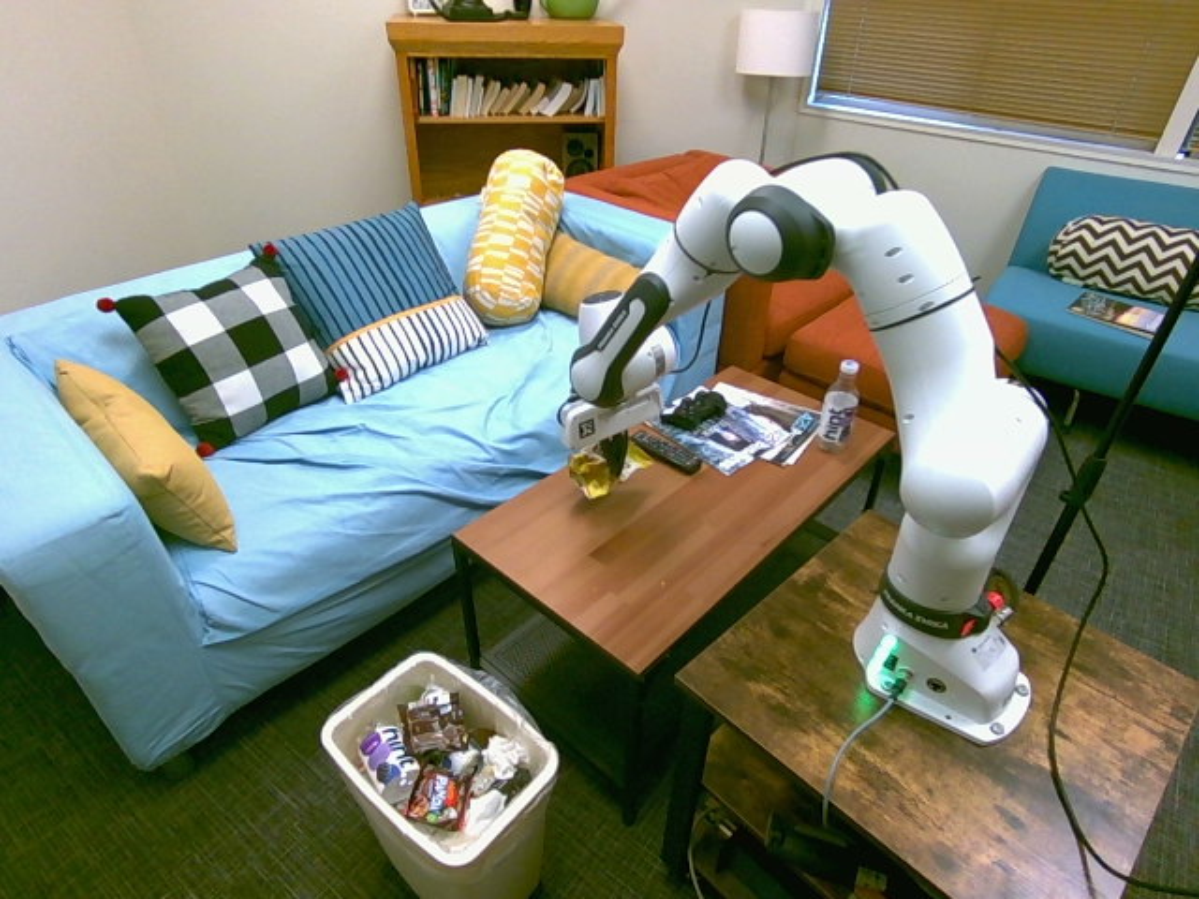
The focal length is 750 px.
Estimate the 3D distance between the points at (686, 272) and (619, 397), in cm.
22.0
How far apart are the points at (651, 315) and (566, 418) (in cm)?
31.2
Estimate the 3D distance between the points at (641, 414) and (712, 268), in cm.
42.1
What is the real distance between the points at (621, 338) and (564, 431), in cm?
27.2
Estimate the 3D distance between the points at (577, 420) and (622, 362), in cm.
22.4
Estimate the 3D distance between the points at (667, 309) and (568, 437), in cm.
35.1
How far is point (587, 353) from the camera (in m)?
1.075
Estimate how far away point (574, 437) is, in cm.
124.8
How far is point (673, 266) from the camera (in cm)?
94.8
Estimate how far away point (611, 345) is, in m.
1.035
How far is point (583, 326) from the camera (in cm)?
117.1
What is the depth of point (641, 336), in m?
0.998
